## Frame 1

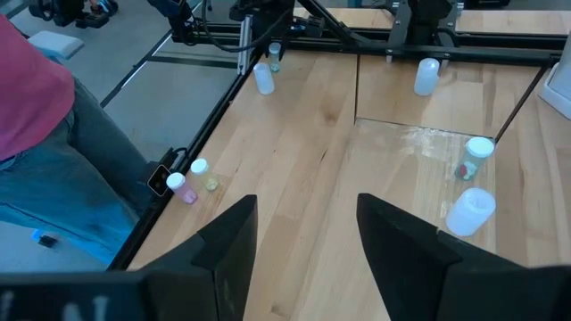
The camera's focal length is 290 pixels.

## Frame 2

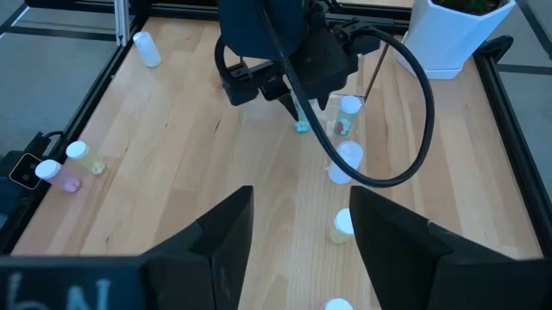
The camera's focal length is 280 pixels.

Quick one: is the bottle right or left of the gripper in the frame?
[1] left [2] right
[1] left
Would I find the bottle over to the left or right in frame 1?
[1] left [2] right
[1] left
